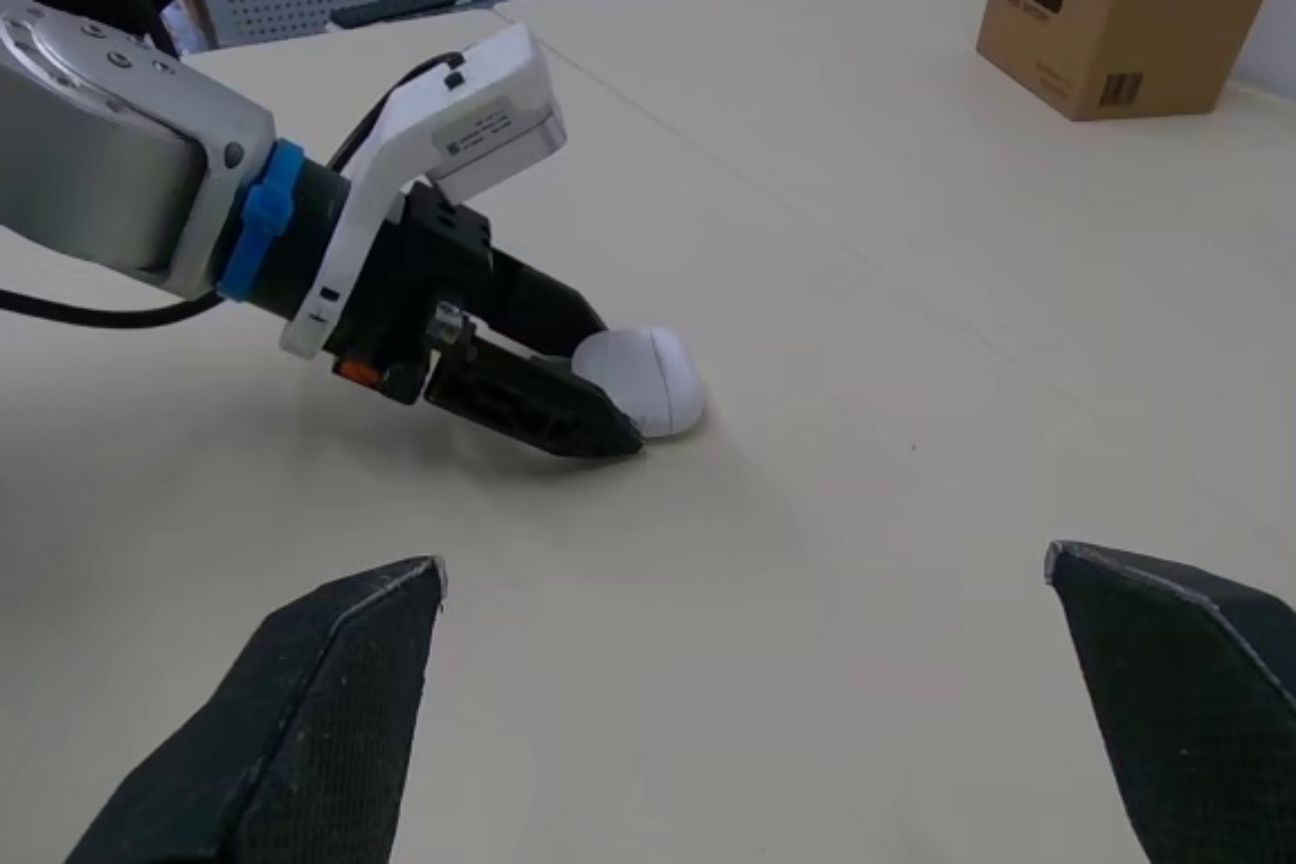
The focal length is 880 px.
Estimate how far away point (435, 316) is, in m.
0.263
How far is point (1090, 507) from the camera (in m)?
0.299
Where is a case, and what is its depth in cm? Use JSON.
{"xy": [642, 376], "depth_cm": 31.3}
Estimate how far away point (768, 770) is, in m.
0.223
